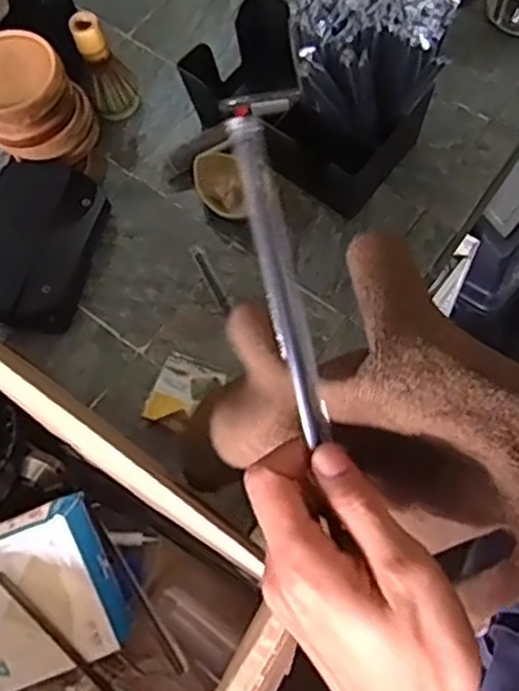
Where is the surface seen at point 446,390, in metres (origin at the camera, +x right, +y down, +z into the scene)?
(0.087, 0.018, 0.321)

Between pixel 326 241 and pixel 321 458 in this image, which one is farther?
pixel 326 241

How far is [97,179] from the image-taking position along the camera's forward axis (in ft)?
2.553

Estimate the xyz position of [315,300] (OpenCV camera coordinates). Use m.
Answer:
(0.060, -0.052, 0.720)

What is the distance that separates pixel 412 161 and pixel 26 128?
1.366 feet

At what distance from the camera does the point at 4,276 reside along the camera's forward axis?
72.0cm

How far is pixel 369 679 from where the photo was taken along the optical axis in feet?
1.002

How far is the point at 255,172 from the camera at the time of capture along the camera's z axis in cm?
31.8

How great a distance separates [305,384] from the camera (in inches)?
12.96

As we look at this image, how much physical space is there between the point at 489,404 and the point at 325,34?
1.259ft

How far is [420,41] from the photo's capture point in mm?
553

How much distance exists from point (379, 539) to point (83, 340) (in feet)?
1.634

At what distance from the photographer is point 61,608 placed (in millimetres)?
556

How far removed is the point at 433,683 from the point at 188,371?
423 millimetres

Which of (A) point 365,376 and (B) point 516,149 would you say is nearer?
(A) point 365,376

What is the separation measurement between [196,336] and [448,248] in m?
0.285

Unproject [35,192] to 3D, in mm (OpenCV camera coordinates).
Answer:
(-244, -173, 760)

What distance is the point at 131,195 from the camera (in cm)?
78.1

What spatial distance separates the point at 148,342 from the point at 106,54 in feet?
1.040

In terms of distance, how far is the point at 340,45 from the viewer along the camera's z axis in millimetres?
561
